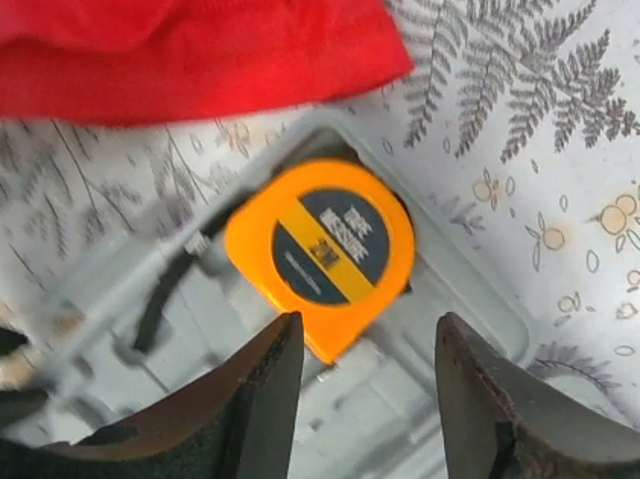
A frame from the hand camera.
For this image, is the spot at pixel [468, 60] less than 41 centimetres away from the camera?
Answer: Yes.
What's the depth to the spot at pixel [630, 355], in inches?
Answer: 8.9 inches.
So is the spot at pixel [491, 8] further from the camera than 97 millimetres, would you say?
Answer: Yes.
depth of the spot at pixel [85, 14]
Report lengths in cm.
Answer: 20.9 centimetres.
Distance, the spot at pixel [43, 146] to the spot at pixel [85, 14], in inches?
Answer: 2.5 inches.
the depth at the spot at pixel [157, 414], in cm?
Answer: 8.6 centimetres.
